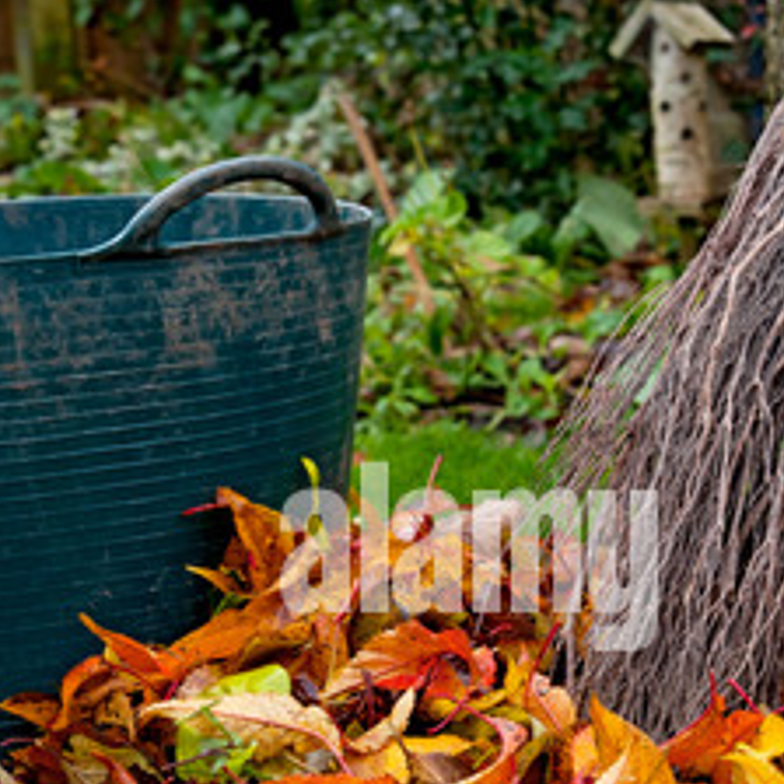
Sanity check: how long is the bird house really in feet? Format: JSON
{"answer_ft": 0.8}
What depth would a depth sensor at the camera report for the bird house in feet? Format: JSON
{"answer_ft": 9.0}
